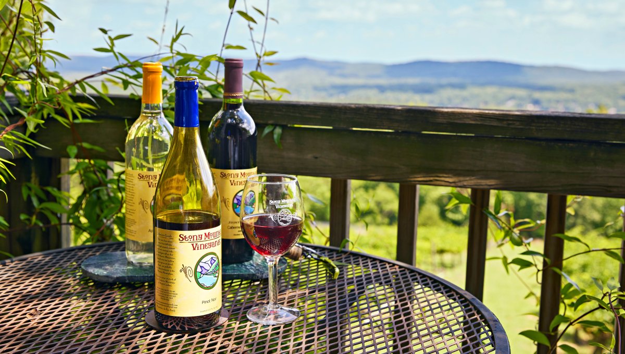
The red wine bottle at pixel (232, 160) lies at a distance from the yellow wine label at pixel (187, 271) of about 23.1 cm.
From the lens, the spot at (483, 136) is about 147.8 cm away.
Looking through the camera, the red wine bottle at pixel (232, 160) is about 114.2 cm away.
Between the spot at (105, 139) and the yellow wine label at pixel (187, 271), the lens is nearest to the yellow wine label at pixel (187, 271).
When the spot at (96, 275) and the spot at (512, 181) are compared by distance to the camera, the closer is the spot at (96, 275).
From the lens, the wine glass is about 99.4 cm away.
